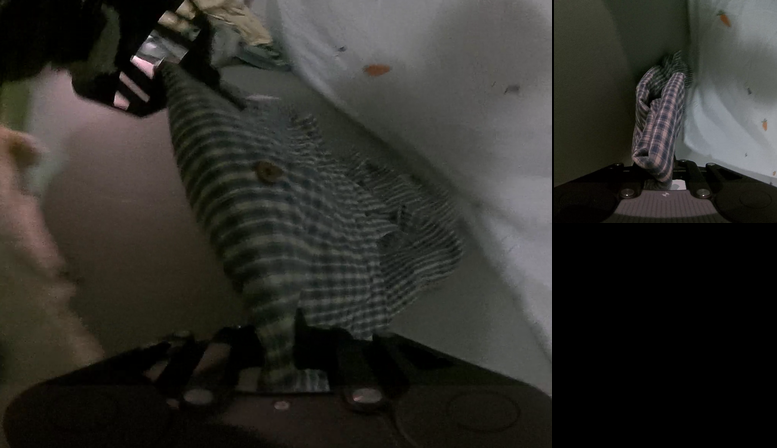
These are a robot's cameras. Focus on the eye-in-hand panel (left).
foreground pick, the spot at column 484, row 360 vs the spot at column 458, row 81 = The spot at column 484, row 360
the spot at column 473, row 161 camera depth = 424 mm
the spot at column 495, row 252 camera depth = 430 mm
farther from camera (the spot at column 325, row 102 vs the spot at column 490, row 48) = The spot at column 325, row 102
